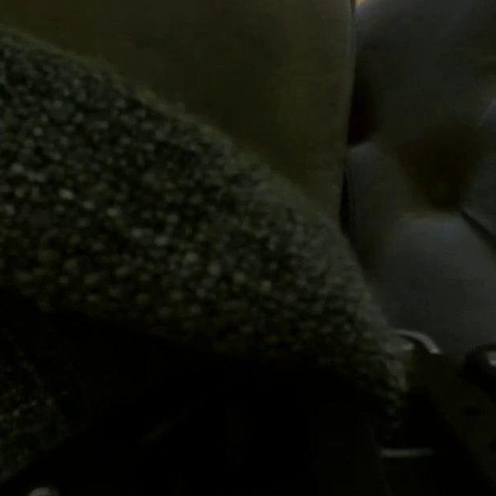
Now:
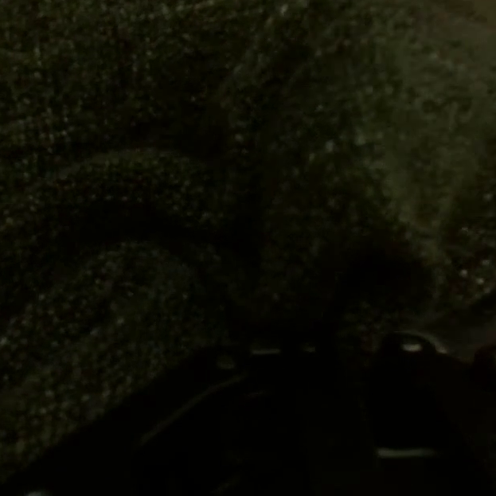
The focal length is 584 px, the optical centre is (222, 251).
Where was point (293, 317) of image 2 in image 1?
moved
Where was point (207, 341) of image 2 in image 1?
moved
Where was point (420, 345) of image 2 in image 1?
on the gripper
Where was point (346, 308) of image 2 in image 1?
moved
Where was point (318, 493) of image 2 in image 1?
on the gripper
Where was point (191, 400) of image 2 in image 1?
on the gripper
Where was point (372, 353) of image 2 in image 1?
on the gripper
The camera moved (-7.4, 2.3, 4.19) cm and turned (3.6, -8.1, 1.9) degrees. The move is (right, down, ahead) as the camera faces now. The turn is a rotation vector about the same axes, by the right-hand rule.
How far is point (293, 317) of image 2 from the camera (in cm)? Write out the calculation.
Match in image 1: it moved, so can't triangulate
Depth ≈ 12.5 cm
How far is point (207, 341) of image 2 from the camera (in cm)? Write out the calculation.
Match in image 1: it moved, so can't triangulate
Depth ≈ 12.9 cm
